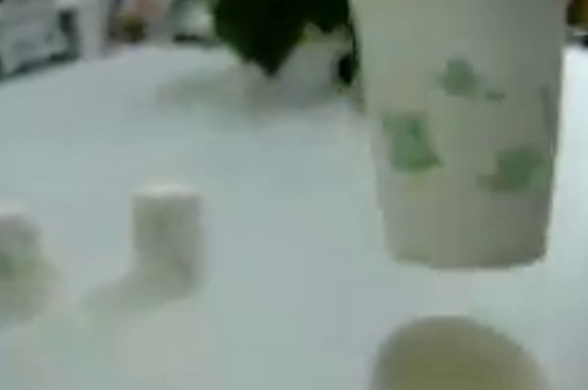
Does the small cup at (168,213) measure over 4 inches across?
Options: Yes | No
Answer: No
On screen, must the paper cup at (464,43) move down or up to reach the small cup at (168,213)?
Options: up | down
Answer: down
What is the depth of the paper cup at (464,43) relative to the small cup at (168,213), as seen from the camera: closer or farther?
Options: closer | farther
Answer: closer
